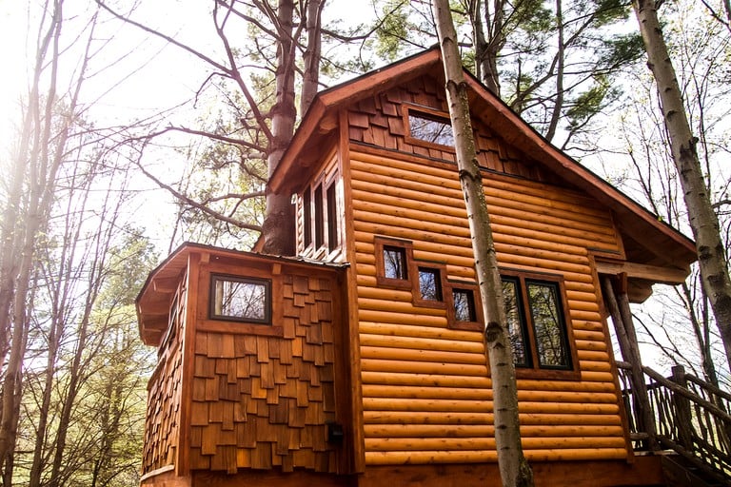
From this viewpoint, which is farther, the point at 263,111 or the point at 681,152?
the point at 263,111

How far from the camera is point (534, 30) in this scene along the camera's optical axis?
57.4ft

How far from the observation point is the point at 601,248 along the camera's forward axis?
34.9 feet

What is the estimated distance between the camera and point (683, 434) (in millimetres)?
9289

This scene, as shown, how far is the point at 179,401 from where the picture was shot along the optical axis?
6.67m

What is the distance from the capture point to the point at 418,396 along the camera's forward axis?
301 inches

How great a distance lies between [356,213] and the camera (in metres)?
8.35

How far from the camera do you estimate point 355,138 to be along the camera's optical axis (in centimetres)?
894

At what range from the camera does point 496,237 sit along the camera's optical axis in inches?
377

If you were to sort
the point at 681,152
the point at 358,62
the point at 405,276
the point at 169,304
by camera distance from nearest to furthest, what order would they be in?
the point at 681,152 → the point at 405,276 → the point at 169,304 → the point at 358,62

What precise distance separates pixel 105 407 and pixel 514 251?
32.0 ft

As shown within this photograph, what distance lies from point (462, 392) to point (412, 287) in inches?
63.6

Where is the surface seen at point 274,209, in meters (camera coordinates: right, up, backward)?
(-1.97, 0.73, -12.38)

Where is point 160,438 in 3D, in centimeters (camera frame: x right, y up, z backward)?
(-297, -283, -827)

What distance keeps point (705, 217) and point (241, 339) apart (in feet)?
17.3

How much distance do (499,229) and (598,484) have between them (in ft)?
13.7

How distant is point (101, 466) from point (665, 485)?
1128cm

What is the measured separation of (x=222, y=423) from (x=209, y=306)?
4.77 ft

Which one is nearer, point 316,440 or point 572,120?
point 316,440

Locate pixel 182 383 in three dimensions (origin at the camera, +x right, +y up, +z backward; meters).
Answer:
(-2.13, -1.63, -6.63)

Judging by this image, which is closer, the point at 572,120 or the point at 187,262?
the point at 187,262

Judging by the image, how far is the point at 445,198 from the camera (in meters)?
9.28

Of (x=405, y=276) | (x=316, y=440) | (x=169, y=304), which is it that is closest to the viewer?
(x=316, y=440)
